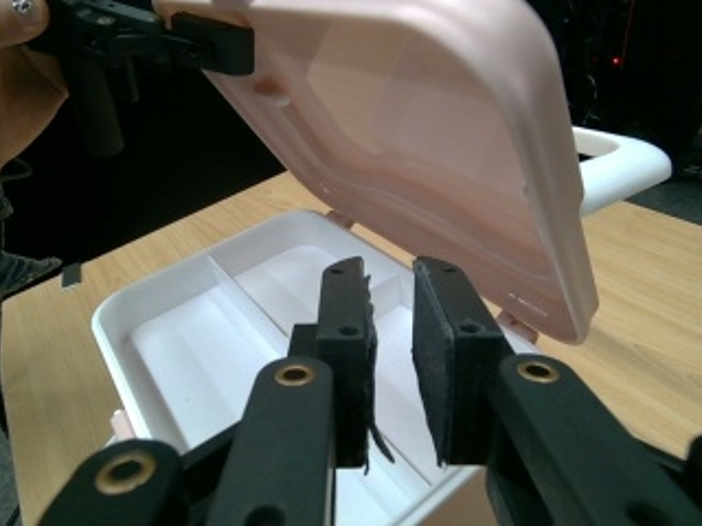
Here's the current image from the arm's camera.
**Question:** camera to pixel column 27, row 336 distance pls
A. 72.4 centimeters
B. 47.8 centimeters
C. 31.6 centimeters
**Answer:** B. 47.8 centimeters

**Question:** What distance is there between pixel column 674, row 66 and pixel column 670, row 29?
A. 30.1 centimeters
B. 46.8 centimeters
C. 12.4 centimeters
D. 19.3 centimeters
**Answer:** C. 12.4 centimeters

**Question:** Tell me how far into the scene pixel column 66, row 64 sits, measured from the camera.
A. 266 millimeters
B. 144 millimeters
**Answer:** A. 266 millimeters

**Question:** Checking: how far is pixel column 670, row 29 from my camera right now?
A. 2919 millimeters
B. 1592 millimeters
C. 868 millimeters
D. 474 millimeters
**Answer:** B. 1592 millimeters

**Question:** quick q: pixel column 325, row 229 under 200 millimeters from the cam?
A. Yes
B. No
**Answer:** B. No

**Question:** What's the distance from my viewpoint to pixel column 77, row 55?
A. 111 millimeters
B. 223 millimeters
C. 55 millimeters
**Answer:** B. 223 millimeters

